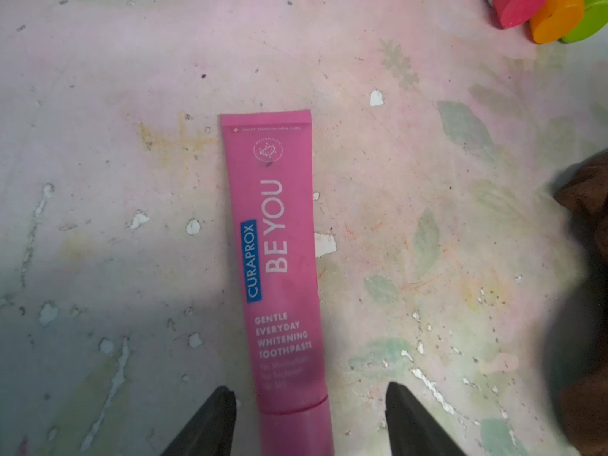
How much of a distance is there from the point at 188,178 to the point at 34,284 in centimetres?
7.0

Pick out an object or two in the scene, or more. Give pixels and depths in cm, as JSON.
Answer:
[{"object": "table", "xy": [71, 158], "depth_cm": 11.5}, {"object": "toothpaste tube", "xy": [276, 257], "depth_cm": 10.6}]

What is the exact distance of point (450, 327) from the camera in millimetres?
136

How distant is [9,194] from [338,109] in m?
0.154

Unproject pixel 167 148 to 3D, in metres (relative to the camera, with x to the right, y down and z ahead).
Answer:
(-0.064, -0.035, 0.125)

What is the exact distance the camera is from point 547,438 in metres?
0.135

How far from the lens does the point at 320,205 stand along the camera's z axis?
0.444 feet

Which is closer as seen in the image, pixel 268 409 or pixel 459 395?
pixel 268 409

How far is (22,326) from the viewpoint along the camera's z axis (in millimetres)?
99

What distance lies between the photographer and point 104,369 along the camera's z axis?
101mm

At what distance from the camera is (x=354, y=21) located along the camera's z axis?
0.545 feet

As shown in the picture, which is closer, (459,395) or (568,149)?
(459,395)

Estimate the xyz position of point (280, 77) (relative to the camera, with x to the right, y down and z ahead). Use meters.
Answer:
(-0.013, -0.078, 0.146)

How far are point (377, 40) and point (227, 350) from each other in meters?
0.189

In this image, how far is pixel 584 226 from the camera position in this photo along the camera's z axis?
17.5cm

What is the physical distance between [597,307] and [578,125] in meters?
0.127

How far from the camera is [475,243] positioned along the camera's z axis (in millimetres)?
151

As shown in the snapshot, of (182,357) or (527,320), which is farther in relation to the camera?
(527,320)
